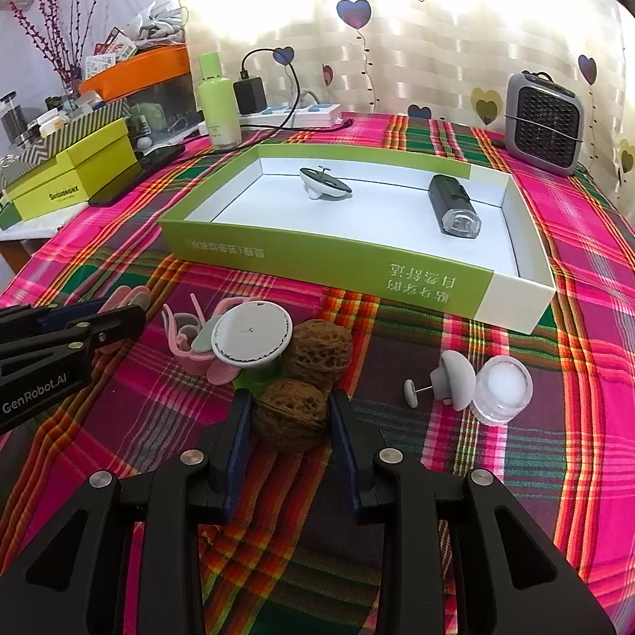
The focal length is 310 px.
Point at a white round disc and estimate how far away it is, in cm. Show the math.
Position in the image: (252, 334)
Edge pixels: (212, 334), (291, 334)
Apparent span = 291 - 212 = 79 px
Physical span ≈ 3.3 cm
Depth = focal length · physical span / apparent span = 310 · 3.3 / 79 = 12.9 cm
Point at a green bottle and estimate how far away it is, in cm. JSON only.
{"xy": [215, 91], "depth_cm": 32.1}
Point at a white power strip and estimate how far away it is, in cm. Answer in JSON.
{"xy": [318, 115], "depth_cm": 38.9}
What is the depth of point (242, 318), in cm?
12.9
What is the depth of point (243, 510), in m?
0.104
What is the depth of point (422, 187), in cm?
23.1
